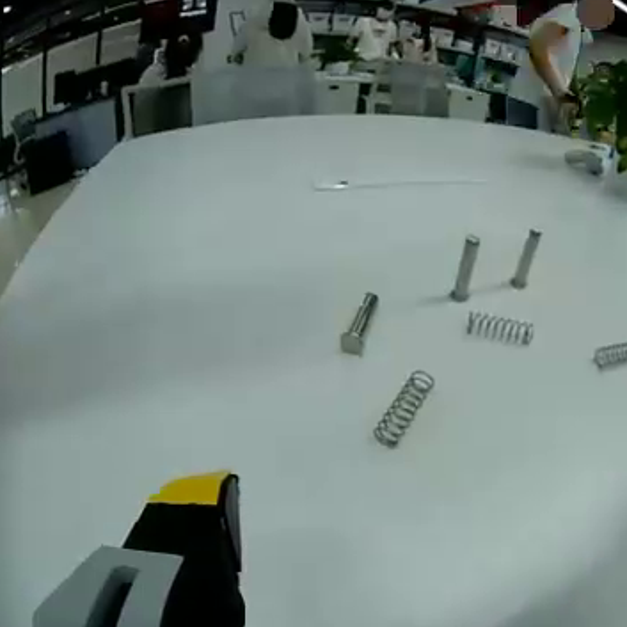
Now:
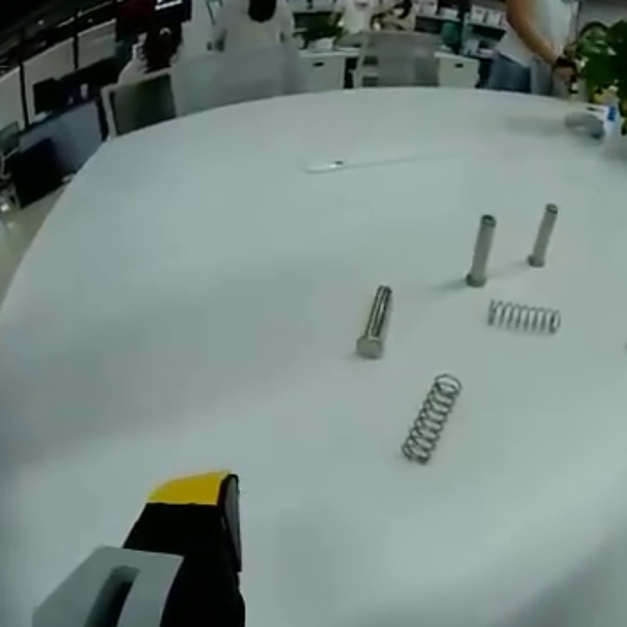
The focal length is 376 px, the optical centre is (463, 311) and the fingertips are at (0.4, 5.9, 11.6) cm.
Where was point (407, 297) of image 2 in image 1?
[391, 307]
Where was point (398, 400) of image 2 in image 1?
[374, 392]
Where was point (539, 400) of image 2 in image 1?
[507, 404]
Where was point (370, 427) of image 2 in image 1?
[345, 413]
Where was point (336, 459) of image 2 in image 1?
[311, 440]
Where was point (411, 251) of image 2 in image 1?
[401, 267]
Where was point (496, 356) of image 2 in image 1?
[473, 363]
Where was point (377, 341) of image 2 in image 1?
[359, 339]
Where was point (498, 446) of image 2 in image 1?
[465, 441]
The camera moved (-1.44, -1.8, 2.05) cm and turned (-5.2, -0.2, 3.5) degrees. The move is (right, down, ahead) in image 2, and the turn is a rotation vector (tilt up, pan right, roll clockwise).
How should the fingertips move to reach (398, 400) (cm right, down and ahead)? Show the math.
Match in image 1: (374, 392)
Lens distortion: small
Without the rotation = (374, 392) rotated by (5.2, 0.2, -3.5) degrees = (381, 362)
Parallax in y = 362 - 400 = -38 px
Pixels from centre = 362 - 311 = 51 px
Depth = (focal length × move down - pixels from centre × move ahead) / parallax = (376 × (-1.8) - 51 × 2.05) / (-38) = (-676.8 - 104.55) / (-38) = -781.35 / (-38) = 20.6 cm
Right of the camera ≈ -3.7 cm
Down from the camera ≈ 5.0 cm
From the fingertips = (right, down, depth) - fingertips = (-3.7, 5.0, 20.6) - (0.4, 5.9, 11.6) = (-4.1, -0.9, 9.0) cm
Would the fingertips close on that exact spot? no
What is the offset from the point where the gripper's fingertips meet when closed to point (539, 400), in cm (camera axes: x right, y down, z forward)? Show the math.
Match in image 1: (507, 404)
Lens distortion: small
Without the rotation = (507, 404) rotated by (5.2, 0.2, -3.5) degrees = (512, 366)
Parallax in y = 366 - 400 = -34 px
Pixels from centre = 366 - 311 = 55 px
Depth = (focal length × move down - pixels from centre × move ahead) / parallax = (376 × (-1.8) - 55 × 2.05) / (-34) = (-676.8 - 112.75) / (-34) = -789.55 / (-34) = 23.2 cm
Right of the camera ≈ 4.8 cm
Down from the camera ≈ 5.7 cm
From the fingertips = (right, down, depth) - fingertips = (4.8, 5.7, 23.2) - (0.4, 5.9, 11.6) = (4.4, -0.2, 11.6) cm
Would the fingertips close on that exact spot? no
